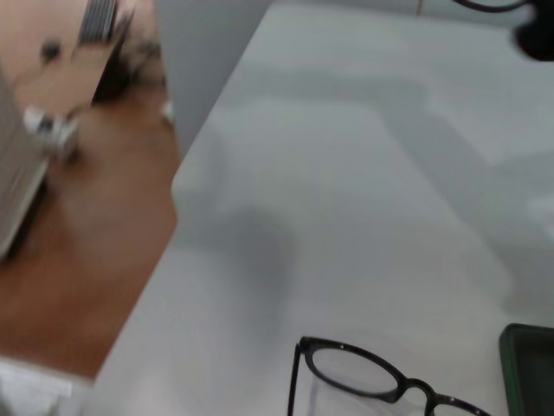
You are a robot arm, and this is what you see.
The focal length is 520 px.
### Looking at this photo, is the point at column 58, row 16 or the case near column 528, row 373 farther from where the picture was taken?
The point at column 58, row 16 lies farther out.

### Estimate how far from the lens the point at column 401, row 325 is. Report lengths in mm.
Around 360 mm.

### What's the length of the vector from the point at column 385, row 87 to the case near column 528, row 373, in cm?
Best guess: 33.7 cm.

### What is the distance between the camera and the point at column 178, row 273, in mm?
Close to 375 mm.

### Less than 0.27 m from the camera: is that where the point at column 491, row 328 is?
No.

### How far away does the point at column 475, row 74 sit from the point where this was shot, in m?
Estimated at 0.605 m.

